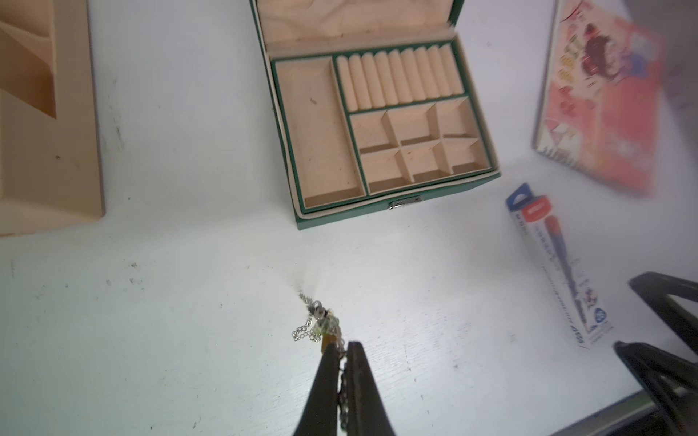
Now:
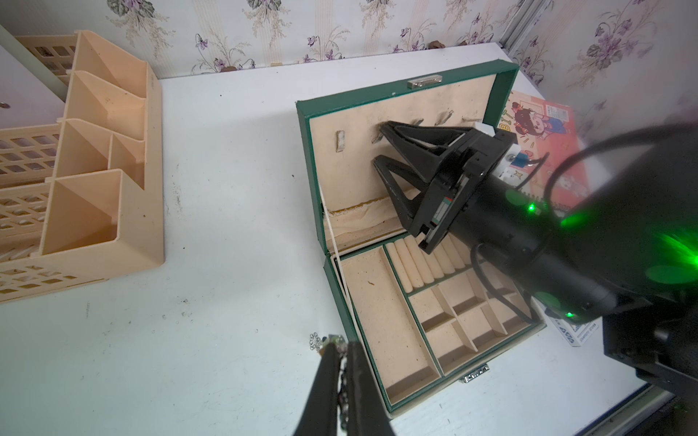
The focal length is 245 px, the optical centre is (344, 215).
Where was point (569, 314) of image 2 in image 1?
moved
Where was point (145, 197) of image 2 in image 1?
[59, 128]
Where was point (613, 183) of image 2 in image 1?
moved
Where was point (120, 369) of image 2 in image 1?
[60, 338]
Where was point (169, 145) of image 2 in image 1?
[101, 49]
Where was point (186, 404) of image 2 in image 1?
[140, 379]
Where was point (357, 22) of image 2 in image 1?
out of view
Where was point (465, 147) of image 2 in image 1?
moved
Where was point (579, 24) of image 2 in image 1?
out of view
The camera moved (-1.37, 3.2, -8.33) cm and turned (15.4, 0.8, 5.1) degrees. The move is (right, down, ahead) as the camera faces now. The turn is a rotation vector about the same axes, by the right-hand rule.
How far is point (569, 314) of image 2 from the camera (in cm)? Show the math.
Match in image 1: it moved, so can't triangulate
Estimated depth ≈ 15.4 cm
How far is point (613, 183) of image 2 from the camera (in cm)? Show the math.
Match in image 1: it moved, so can't triangulate
Estimated depth ≈ 11.8 cm
